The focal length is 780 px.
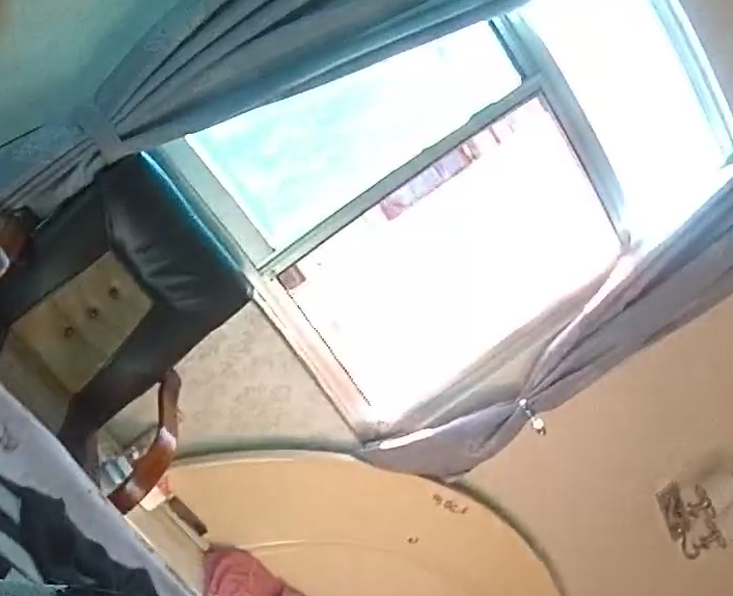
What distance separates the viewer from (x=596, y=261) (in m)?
2.105

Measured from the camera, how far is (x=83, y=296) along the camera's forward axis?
156.9 cm

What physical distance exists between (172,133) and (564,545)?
5.324ft

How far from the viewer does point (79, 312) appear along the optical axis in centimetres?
157.1

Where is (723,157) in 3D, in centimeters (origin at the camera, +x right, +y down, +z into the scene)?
(106.0, -45.3, 210.8)

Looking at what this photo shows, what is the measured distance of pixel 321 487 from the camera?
196.5 centimetres

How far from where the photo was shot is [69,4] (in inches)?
60.98

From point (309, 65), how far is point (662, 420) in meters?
1.439

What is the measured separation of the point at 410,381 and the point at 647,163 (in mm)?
917

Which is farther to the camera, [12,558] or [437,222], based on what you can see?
[437,222]

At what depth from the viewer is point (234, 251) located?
1.841m

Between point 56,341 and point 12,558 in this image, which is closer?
point 12,558

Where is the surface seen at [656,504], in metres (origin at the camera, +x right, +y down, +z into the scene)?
(0.951, 0.601, 2.315)

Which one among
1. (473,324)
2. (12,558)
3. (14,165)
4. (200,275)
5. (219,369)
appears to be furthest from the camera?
(473,324)

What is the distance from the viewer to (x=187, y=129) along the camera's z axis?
5.162 feet

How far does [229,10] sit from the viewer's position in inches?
60.42

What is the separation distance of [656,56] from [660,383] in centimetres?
92.6

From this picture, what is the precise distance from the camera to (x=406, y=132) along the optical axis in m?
1.879

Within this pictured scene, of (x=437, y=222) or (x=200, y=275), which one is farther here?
(x=437, y=222)

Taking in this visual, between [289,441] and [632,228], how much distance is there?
44.08 inches

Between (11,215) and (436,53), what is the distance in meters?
1.047

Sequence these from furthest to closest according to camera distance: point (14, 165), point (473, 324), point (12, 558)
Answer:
point (473, 324) → point (14, 165) → point (12, 558)

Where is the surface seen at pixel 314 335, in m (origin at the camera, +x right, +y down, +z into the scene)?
(-0.130, 0.094, 1.938)
